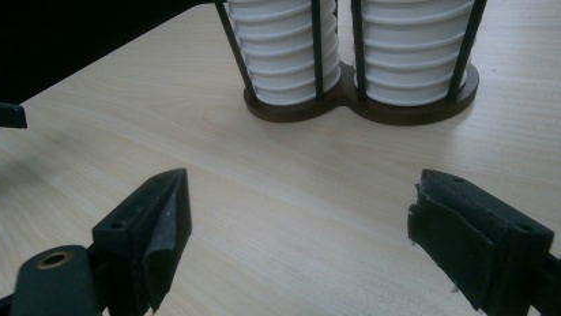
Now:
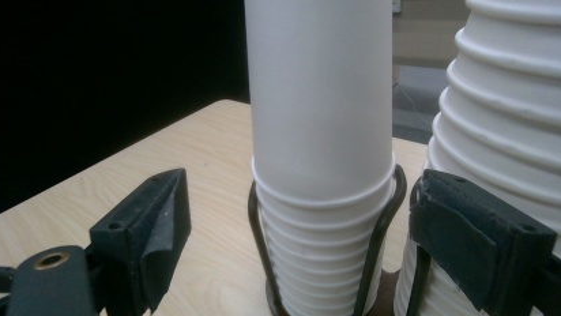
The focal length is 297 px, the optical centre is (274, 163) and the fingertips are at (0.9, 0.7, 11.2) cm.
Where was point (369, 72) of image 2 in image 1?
out of view
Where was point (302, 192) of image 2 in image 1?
out of view
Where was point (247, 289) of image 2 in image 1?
[228, 106]
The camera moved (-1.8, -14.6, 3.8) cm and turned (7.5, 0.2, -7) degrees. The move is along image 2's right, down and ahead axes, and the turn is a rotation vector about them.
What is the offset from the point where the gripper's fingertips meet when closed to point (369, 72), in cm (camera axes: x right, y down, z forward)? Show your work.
Same point in image 1: out of view, so can't triangulate
Depth ≈ 13.6 cm
Right of the camera = (x - centre x) · depth / focal length = (369 - 274) · 13.6 / 297 = 4.4 cm
Down from the camera = (y - centre y) · depth / focal length = (72 - 163) · 13.6 / 297 = -4.2 cm
From the fingertips = (right, down, depth) - fingertips = (4.4, -4.2, 13.6) - (0.9, 0.7, 11.2) = (3.5, -4.9, 2.4) cm
Between the fingers? no
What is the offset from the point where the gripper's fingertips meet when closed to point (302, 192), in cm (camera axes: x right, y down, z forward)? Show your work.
Same point in image 1: out of view, so can't triangulate
Depth ≈ 15.7 cm
Right of the camera = (x - centre x) · depth / focal length = (302 - 274) · 15.7 / 297 = 1.5 cm
Down from the camera = (y - centre y) · depth / focal length = (192 - 163) · 15.7 / 297 = 1.5 cm
From the fingertips = (right, down, depth) - fingertips = (1.5, 1.5, 15.7) - (0.9, 0.7, 11.2) = (0.6, 0.8, 4.5) cm
Between the fingers? no
